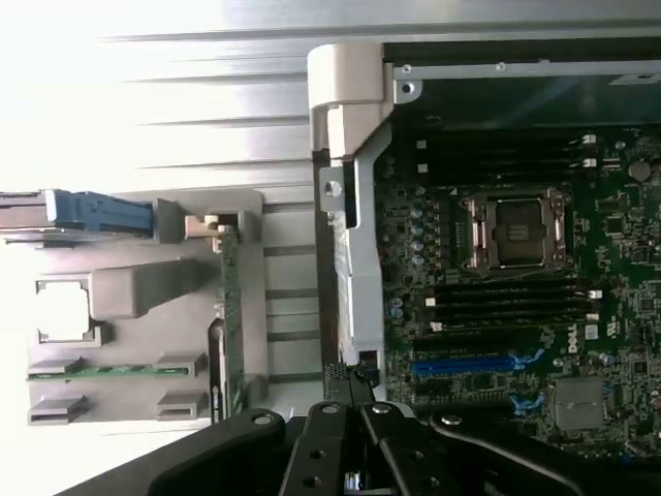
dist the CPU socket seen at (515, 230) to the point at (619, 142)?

12.5 cm.

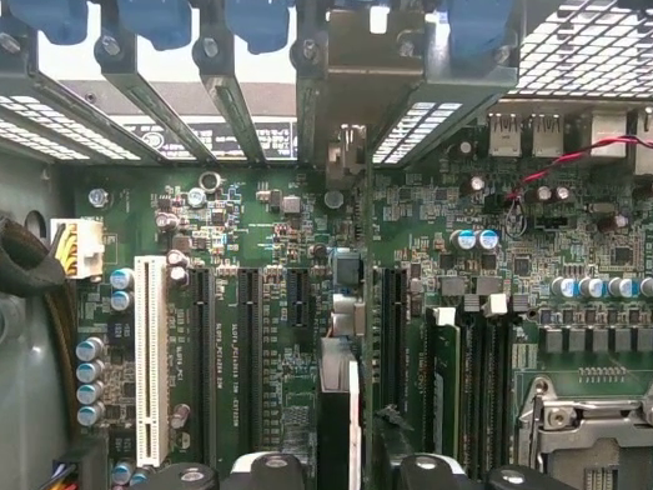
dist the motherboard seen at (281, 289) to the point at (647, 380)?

17.0 cm.

